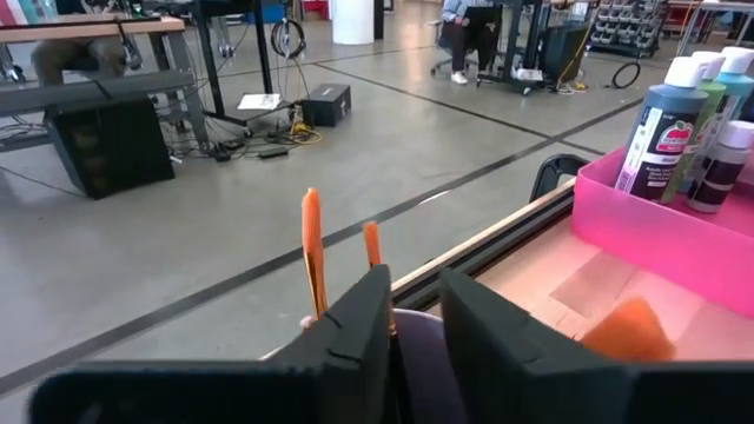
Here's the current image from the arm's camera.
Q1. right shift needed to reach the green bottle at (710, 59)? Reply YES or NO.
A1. YES

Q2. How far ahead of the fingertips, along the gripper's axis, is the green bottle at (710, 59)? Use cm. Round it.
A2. The green bottle at (710, 59) is 31 cm ahead.

